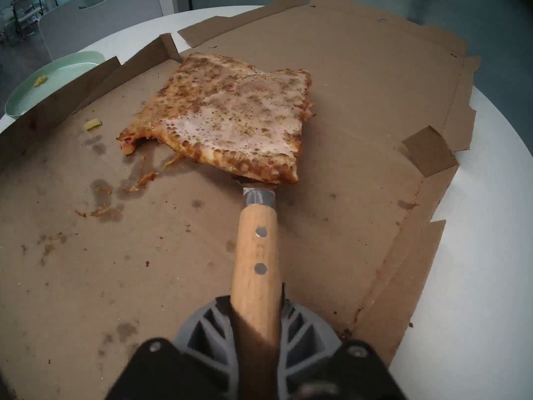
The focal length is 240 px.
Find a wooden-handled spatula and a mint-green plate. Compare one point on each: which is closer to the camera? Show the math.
Wooden-handled spatula: pixel (257, 254), depth ≈ 10.7 cm
Mint-green plate: pixel (55, 76), depth ≈ 34.5 cm
Depths: 10.7 < 34.5
Closer: wooden-handled spatula
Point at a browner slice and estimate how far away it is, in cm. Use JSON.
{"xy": [188, 86], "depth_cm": 28.7}
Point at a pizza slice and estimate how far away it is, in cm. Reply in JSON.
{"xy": [243, 128], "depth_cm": 17.8}
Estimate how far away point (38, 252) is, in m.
0.191
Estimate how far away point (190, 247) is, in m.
0.196
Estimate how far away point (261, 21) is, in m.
0.435
